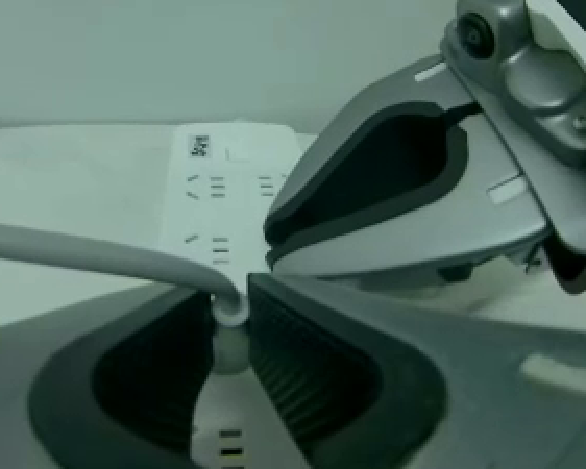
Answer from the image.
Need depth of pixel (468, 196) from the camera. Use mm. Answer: 105 mm
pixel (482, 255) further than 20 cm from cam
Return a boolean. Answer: false
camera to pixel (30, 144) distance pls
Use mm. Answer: 199 mm
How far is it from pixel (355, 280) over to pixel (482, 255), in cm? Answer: 4.4 cm
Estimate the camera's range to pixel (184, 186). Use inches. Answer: 6.9 in
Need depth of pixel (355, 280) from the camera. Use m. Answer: 0.122 m
